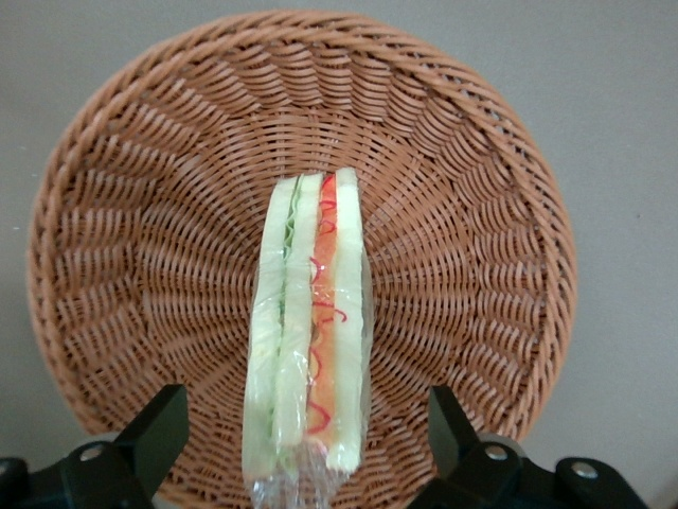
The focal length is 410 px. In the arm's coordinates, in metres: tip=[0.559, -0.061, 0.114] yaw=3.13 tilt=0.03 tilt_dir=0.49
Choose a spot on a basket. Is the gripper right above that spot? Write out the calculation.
Basket: at (163, 172)
Where the gripper would land: (311, 391)
Gap right in the image ≈ -0.097 m
Gap up in the image ≈ 0.090 m
Image right, in the arm's axes = (cos(yaw), sin(yaw)) = (cos(3.13), sin(3.13)) = (-1.000, 0.012)
Image up, in the arm's axes = (-sin(yaw), cos(yaw)) = (-0.012, -1.000)
Move = gap right × image right + gap up × image up = -0.097 × (-1.000, 0.012) + 0.090 × (-0.012, -1.000) = (0.096, -0.091) m
Goal = tip + move = (0.559, -0.061) + (0.096, -0.091) = (0.655, -0.152) m
Distance to move = √(0.096² + (-0.091)²) = 0.132 m
Lined up (within 0.02 m)? 0.132 ≥ 0.02, so no
